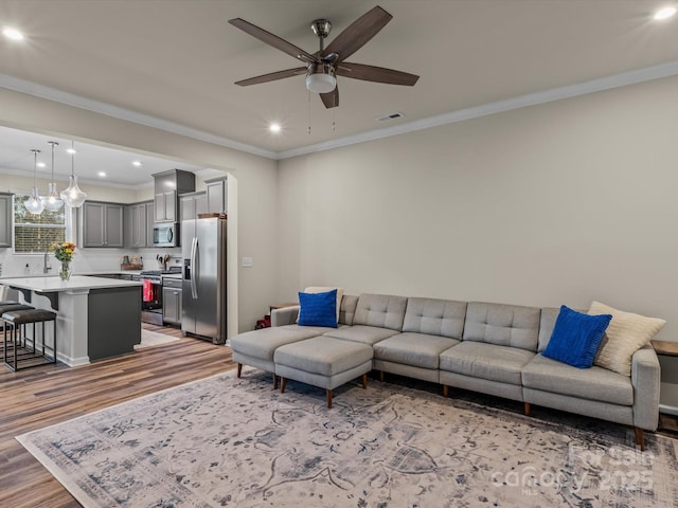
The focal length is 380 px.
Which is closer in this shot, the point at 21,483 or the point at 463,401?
the point at 21,483

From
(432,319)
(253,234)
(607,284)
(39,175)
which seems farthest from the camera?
(39,175)

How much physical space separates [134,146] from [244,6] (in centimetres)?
246

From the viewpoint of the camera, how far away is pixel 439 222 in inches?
171

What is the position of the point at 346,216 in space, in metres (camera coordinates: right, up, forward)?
(0.11, 0.51, 5.14)

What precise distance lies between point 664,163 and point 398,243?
2.57 m

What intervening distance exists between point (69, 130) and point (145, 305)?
437 cm

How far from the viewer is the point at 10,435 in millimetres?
2781

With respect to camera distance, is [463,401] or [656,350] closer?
[656,350]

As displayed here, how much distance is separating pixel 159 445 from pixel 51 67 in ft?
10.2

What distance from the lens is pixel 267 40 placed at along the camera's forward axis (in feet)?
7.00

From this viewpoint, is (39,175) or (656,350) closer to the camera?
(656,350)

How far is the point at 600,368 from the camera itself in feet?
9.38

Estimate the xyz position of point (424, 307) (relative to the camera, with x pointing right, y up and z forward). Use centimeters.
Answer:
(95, -59, 417)

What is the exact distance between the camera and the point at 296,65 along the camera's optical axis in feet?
10.2

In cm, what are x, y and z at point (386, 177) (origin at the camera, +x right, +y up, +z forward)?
(60, 97, 476)

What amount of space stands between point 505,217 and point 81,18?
3.88 m

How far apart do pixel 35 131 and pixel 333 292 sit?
3.39 meters

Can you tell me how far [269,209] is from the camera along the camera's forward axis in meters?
5.77

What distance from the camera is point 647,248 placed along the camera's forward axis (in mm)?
3195

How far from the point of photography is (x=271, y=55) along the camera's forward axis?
2.94 m

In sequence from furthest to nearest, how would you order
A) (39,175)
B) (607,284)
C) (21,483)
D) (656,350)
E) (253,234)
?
(39,175) → (253,234) → (607,284) → (656,350) → (21,483)

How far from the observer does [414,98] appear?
3.78 metres
